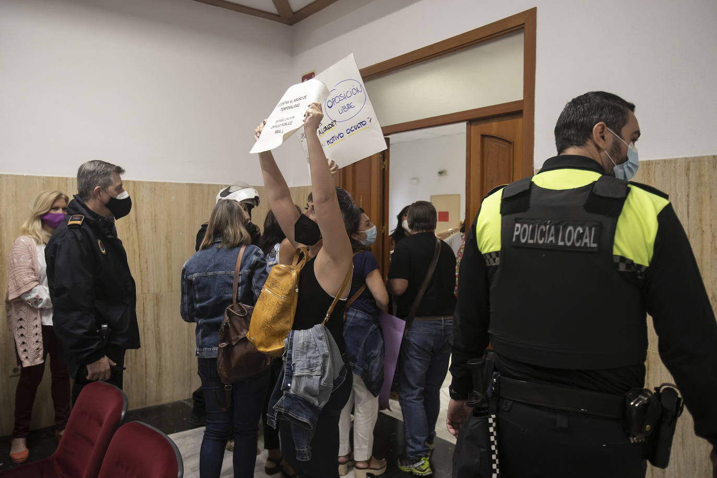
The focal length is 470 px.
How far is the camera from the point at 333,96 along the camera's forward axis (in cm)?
217

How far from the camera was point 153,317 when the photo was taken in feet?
13.7

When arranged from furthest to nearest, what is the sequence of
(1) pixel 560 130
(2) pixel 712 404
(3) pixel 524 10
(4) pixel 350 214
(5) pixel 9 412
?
(5) pixel 9 412, (3) pixel 524 10, (4) pixel 350 214, (1) pixel 560 130, (2) pixel 712 404

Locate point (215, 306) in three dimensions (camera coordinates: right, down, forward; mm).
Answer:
(-729, 345, 2414)

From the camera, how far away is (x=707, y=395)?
1.16m

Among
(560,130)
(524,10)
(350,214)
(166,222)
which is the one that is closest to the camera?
(560,130)

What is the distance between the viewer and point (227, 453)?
10.7 ft

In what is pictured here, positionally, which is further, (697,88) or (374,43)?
(374,43)

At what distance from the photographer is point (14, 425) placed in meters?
3.24

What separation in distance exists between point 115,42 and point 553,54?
11.4ft

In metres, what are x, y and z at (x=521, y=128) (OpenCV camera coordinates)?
(1.08, -0.73, 3.12)

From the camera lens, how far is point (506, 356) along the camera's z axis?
55.4 inches

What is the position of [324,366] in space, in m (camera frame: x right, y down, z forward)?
(-0.12, 0.45, 1.68)

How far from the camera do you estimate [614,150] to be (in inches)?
56.6

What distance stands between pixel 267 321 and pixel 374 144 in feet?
2.89

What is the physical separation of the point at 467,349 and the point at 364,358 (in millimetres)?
1338

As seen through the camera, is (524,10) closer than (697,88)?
No

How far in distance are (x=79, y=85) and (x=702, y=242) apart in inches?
174

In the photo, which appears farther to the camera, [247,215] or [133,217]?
[133,217]

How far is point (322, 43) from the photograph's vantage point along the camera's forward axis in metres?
4.60

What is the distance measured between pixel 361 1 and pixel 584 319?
147 inches

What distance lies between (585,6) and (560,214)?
1.98 meters

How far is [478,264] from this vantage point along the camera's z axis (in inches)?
60.9
